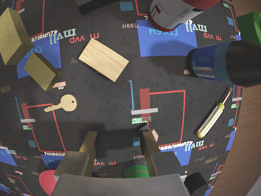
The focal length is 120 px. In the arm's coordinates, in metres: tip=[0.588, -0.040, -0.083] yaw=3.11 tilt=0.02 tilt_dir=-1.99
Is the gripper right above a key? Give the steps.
Key: pixel (64, 103)
Spot straight below the gripper: (119, 133)
Error right in the image ≈ -0.078 m
Error up in the image ≈ 0.047 m
Image right, in the arm's axes = (cos(yaw), sin(yaw)) = (cos(3.11), sin(3.11)) = (-1.000, 0.032)
Image up, in the arm's axes = (-sin(yaw), cos(yaw)) = (-0.032, -1.000)
Move = error right × image right + error up × image up = -0.078 × (-1.000, 0.032) + 0.047 × (-0.032, -1.000) = (0.076, -0.049) m
New position = tip + move = (0.588, -0.040) + (0.076, -0.049) = (0.664, -0.089) m
Distance to move = √(0.076² + (-0.049)²) = 0.090 m
Lined up (within 0.02 m)? 0.090 ≥ 0.02, so no
